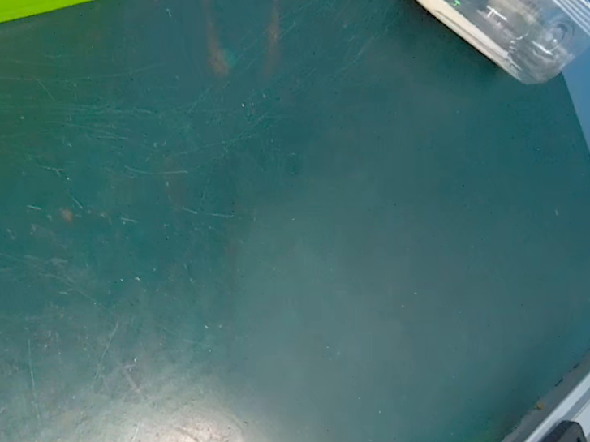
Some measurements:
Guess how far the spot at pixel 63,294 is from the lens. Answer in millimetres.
260 millimetres
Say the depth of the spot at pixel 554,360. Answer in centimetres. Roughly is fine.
51 centimetres
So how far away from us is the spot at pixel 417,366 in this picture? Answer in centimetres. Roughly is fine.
41 centimetres
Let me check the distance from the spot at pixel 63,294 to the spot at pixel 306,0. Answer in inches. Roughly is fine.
10 inches
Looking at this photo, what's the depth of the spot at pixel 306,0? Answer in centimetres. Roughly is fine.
39 centimetres
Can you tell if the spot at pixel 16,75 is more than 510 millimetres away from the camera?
No
